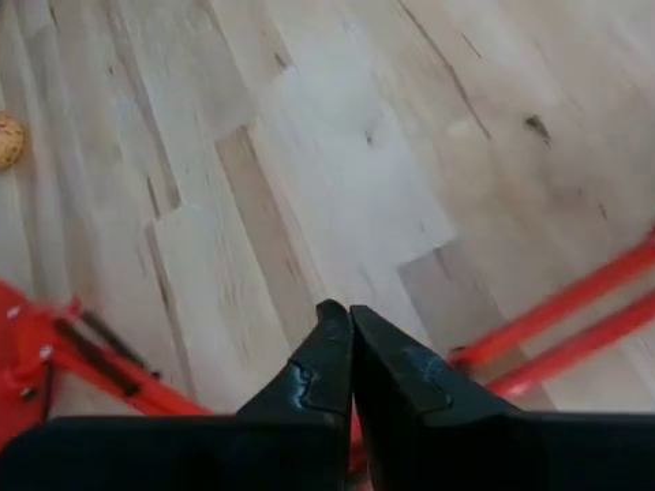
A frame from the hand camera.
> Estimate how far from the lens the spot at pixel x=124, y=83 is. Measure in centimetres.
approximately 40.8 centimetres
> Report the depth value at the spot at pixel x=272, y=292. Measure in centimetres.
approximately 30.8 centimetres
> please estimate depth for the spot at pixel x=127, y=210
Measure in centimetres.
approximately 37.2 centimetres
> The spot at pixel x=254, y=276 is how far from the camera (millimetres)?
approximately 316 millimetres
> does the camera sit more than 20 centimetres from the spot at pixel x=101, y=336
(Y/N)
Y
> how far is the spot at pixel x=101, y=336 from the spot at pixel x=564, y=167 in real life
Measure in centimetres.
approximately 35.8 centimetres
